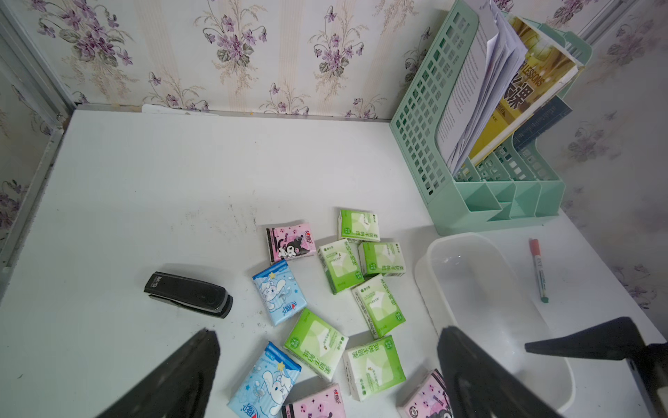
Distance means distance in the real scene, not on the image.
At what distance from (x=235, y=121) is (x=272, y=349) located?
1.435 feet

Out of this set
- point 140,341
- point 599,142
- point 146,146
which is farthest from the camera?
point 599,142

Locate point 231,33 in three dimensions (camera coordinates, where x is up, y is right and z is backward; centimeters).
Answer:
(30.9, -18.8, -45.0)

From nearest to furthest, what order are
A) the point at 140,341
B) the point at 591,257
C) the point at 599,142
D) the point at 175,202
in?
the point at 140,341
the point at 175,202
the point at 591,257
the point at 599,142

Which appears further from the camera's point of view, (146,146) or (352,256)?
(146,146)

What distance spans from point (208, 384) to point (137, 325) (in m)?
0.305

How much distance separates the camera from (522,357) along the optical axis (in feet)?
1.274

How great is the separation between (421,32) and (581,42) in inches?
13.52

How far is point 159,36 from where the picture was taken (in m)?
0.426

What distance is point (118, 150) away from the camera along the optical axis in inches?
16.62

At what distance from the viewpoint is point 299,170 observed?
497mm

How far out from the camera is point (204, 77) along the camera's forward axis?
0.494m

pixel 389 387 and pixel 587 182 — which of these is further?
pixel 587 182

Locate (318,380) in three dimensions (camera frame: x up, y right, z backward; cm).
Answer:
(-22.5, -1.6, -32.2)

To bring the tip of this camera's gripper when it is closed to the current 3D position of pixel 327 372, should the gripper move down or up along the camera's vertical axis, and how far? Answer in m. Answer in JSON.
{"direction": "down", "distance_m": 0.152}

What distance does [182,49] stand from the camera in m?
0.449

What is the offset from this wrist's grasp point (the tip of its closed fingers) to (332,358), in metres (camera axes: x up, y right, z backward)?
(-0.142, 0.003, -0.219)

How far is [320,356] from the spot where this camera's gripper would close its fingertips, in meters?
0.257

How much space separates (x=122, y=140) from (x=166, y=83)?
0.462 ft

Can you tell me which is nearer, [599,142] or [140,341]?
[140,341]

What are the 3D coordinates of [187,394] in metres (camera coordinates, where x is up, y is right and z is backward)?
(-0.059, -0.048, -0.078)

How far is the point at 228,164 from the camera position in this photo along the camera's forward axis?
0.461m

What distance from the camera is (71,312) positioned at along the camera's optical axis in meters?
0.294

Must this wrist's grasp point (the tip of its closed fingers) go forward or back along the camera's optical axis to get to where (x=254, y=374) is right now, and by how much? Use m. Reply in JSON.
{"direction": "forward", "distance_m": 0.191}

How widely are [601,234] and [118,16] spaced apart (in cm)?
118.1

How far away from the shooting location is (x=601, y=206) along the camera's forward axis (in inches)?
25.09

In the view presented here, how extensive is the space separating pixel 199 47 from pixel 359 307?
54.0cm
